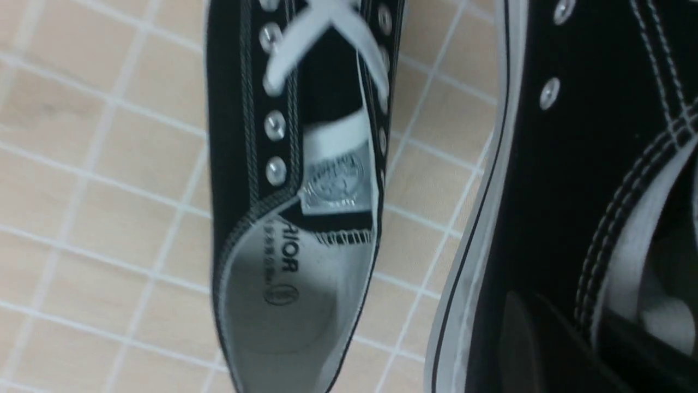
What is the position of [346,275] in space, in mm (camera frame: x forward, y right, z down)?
(247, -3, 36)

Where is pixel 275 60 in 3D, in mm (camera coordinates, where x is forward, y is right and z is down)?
(192, -30, -55)

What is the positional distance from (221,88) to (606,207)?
0.528ft

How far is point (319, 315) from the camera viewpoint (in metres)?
0.260

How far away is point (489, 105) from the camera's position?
28.1 centimetres

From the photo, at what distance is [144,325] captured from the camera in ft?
0.873

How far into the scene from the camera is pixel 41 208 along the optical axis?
24.7 cm

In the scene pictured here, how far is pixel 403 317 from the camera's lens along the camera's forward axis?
0.294m

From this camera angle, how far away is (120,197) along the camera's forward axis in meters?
0.253

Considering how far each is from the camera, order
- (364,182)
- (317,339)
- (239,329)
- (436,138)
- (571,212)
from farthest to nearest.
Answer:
(436,138) → (317,339) → (239,329) → (364,182) → (571,212)

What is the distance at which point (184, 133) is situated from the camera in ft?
0.833

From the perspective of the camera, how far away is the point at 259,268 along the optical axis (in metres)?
0.252

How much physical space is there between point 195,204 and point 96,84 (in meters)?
0.075

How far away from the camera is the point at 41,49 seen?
0.236m

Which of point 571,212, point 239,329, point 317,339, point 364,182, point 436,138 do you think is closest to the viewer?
point 571,212

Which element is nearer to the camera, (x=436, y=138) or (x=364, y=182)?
(x=364, y=182)

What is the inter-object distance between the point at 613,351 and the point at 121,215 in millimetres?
234

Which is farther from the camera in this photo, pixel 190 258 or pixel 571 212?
pixel 190 258

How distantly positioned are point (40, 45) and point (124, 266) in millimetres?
114

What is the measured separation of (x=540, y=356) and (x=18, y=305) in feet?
0.860

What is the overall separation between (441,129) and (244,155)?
126mm

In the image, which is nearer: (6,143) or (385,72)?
(385,72)

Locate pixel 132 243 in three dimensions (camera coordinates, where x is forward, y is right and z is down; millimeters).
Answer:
(258, -114, 21)
